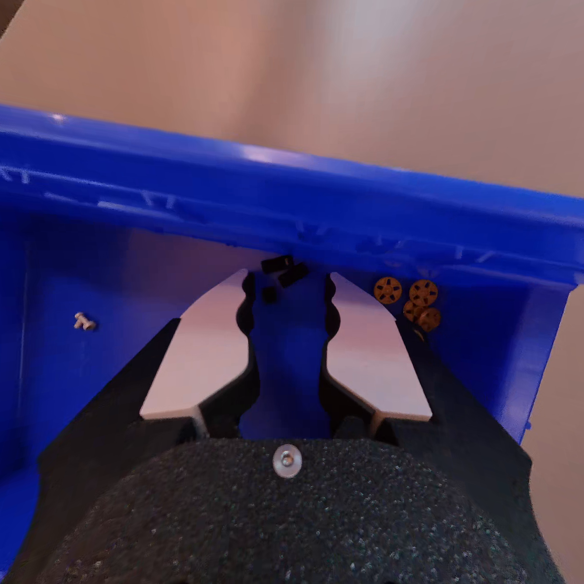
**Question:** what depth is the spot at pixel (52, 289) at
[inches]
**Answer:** Maybe 6.3 in.

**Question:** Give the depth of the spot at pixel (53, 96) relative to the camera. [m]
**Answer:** Roughly 0.149 m from the viewpoint.

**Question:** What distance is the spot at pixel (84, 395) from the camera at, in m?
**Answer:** Depth: 0.167 m.

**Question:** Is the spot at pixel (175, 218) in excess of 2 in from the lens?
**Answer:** yes

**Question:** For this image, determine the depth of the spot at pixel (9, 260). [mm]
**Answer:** Depth: 152 mm.

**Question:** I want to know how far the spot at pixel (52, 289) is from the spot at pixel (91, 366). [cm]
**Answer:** It's about 5.7 cm.

